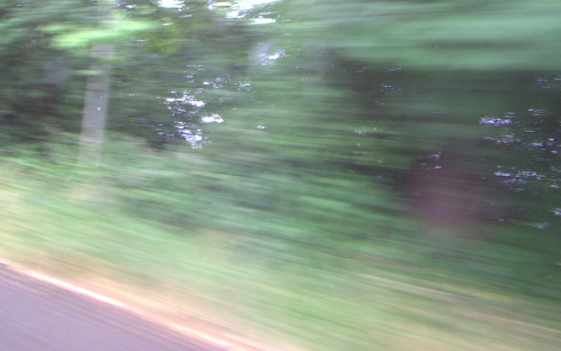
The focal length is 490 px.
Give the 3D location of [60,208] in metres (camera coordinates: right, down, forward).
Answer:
(-3.04, 0.45, 6.44)

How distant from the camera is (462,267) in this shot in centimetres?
477

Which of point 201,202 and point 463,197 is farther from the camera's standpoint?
point 201,202

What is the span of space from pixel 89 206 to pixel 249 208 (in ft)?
7.79

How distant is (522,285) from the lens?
446 centimetres

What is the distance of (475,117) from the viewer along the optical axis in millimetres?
3372

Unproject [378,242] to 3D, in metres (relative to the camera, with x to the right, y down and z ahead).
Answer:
(0.92, 0.61, 4.91)

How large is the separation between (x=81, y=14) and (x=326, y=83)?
190 inches

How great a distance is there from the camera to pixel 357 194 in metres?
5.29

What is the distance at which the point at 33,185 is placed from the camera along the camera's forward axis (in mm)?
6862

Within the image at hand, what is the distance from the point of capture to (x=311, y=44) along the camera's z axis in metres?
4.97

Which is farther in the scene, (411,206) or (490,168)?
(411,206)

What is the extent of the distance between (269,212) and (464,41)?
10.5ft

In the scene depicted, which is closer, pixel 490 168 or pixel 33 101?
pixel 490 168

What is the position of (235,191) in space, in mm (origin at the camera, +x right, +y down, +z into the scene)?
(-544, 183, 5813)

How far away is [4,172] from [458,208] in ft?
21.1

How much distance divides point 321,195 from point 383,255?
0.92 m

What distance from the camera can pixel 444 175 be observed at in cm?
530

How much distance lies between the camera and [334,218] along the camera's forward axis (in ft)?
16.7

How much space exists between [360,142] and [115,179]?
11.9ft

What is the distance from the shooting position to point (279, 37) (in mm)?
5240

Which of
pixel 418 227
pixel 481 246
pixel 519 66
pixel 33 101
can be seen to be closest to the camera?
pixel 519 66

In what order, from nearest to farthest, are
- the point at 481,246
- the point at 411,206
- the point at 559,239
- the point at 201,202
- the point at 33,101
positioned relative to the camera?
the point at 559,239, the point at 481,246, the point at 201,202, the point at 411,206, the point at 33,101
